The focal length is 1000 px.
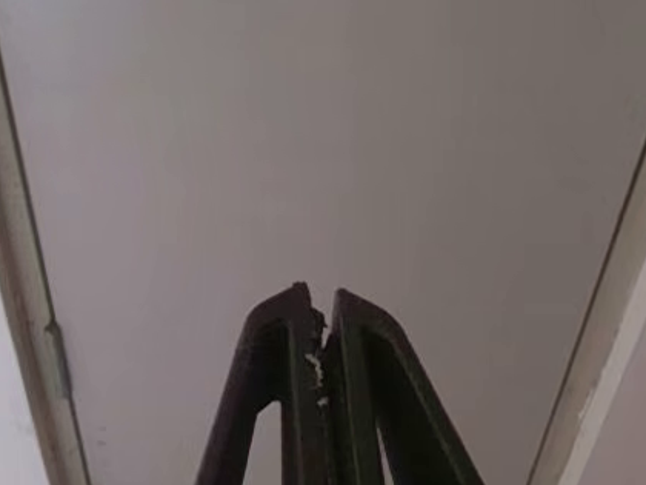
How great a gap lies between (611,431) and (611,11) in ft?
1.424

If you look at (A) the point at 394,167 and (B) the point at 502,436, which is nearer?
(A) the point at 394,167

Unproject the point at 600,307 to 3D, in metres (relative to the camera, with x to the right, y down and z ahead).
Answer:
(0.252, 0.061, 0.944)

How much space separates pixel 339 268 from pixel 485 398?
230mm

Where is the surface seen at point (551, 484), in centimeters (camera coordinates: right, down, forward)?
(25.1, 26.6, 111.1)

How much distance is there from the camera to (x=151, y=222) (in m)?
0.893

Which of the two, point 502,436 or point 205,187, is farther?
point 502,436

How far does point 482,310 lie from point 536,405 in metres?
0.151

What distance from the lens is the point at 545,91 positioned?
803mm

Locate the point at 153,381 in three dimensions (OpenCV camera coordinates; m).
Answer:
(-0.175, 0.143, 1.028)

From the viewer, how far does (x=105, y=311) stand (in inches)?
38.07

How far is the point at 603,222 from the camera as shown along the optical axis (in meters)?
0.882

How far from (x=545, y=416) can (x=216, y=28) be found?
531mm

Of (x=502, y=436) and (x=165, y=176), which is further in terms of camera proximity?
(x=502, y=436)

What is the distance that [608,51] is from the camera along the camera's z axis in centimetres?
78.0

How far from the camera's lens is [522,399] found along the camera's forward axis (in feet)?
3.375

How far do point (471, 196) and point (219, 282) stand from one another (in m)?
0.241

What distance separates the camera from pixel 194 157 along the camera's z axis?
2.781ft

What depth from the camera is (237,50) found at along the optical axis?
0.784 meters

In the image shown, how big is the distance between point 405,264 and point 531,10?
252mm

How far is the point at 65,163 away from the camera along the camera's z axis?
857 millimetres
